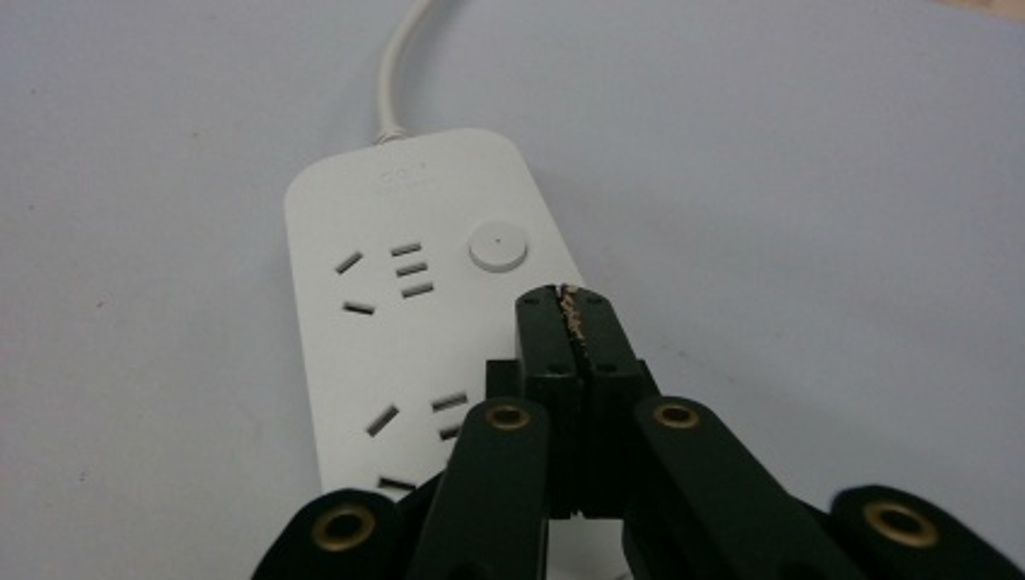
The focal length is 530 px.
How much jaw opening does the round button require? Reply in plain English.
Around 1.4 centimeters, I'd say.
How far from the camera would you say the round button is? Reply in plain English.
The camera is 13.0 centimeters from the round button.
